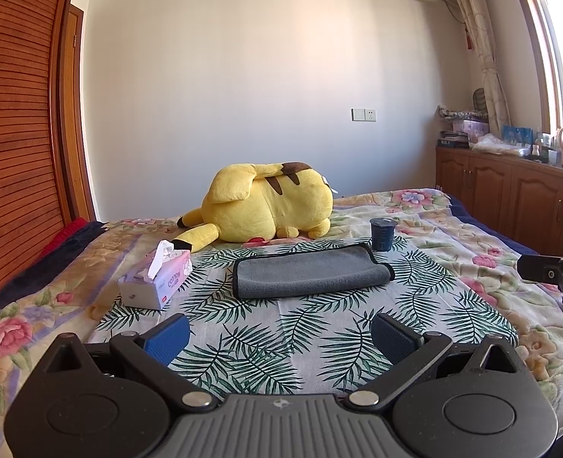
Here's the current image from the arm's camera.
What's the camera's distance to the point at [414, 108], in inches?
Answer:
66.3 in from the camera.
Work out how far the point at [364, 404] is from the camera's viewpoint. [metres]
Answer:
Depth: 0.055 m.
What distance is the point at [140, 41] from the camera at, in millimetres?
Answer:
Around 1395 mm.
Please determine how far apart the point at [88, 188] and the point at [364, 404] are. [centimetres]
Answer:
That's roughly 206.4 cm.
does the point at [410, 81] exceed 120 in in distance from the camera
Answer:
No.
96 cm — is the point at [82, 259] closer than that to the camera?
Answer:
Yes.
